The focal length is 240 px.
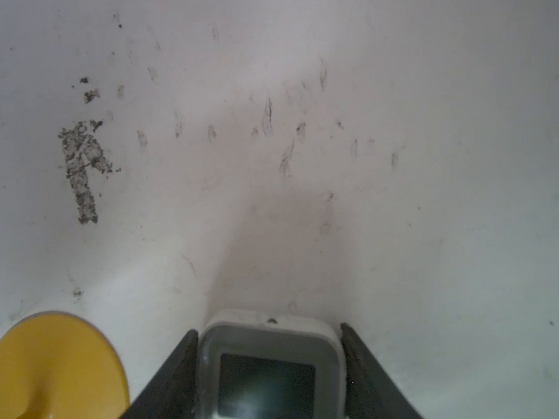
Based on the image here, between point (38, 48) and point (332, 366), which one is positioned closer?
point (332, 366)

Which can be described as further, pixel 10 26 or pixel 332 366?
pixel 10 26

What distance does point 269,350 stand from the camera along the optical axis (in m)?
0.083

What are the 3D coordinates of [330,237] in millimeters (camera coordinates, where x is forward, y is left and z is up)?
(100, -21, -11)

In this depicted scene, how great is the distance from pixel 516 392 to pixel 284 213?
4.26 inches

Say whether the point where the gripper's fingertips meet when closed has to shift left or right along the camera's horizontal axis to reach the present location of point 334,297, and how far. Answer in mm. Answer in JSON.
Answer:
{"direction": "right", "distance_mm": 28}

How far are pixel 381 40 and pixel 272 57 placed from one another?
0.045 m

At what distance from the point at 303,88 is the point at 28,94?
134 millimetres

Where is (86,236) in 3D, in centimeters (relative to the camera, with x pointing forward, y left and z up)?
(10.7, 9.1, -1.2)

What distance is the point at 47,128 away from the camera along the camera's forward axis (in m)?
0.109

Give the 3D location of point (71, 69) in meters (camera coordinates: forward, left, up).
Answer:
(0.109, 0.100, 0.064)

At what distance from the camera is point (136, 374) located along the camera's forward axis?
0.105 metres

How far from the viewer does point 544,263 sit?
93mm

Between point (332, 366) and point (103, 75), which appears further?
point (103, 75)

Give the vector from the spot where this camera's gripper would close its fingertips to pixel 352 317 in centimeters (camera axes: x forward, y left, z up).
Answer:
(0.4, -3.5, 0.8)

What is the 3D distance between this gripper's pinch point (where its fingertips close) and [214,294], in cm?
2.9

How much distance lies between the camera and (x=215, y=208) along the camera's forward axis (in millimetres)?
103

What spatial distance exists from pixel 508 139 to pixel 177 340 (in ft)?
0.513

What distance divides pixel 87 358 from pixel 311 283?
0.106m

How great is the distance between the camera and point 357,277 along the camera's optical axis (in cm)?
9.9

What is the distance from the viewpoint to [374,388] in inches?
2.60

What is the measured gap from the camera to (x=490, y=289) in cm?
9.4

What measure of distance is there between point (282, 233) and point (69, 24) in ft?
0.459

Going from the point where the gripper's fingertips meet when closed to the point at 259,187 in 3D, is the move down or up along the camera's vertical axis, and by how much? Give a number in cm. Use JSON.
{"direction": "up", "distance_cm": 5.8}

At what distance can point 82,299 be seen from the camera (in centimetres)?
10.7
